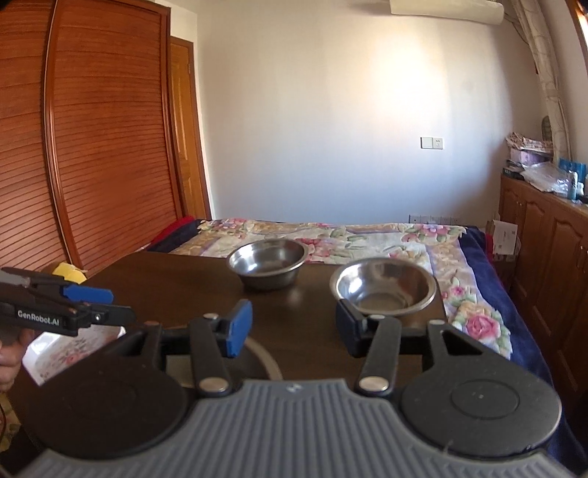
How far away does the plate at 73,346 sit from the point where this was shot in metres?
0.265 metres
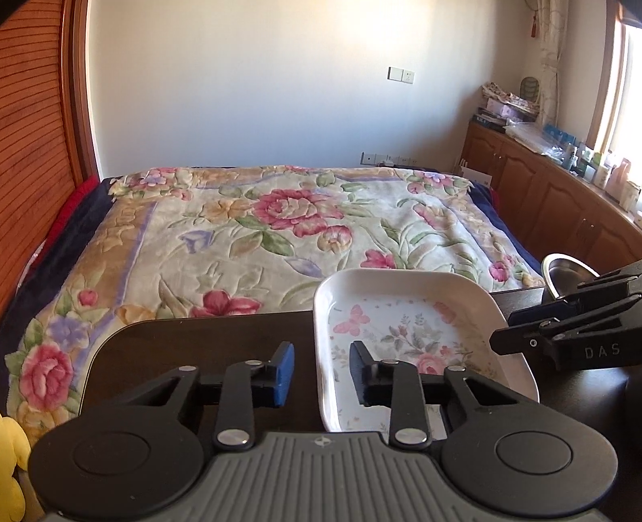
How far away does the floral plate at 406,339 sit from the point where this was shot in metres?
0.207 metres
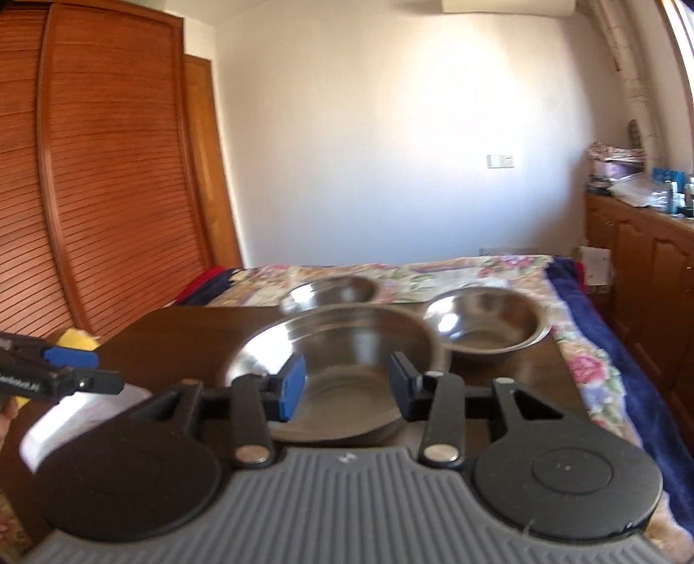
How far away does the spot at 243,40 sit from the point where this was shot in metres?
1.896 metres
